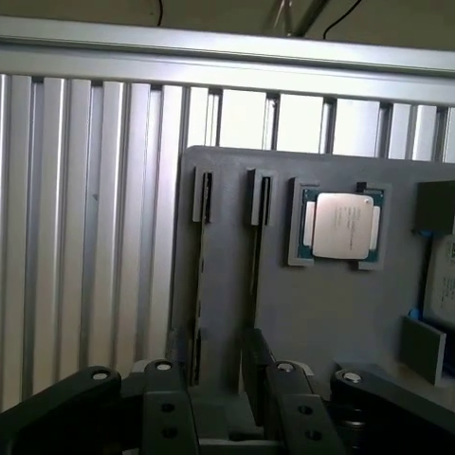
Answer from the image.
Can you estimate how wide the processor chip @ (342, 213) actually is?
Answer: I'd say 39 millimeters.
